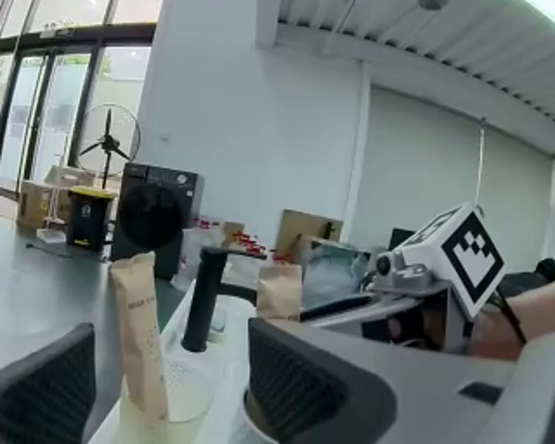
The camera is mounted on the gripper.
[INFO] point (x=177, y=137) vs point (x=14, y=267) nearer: Point (x=14, y=267)
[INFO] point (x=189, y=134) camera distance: 2.46 m
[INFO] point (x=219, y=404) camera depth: 0.31 m
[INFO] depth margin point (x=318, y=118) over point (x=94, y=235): 0.77 m
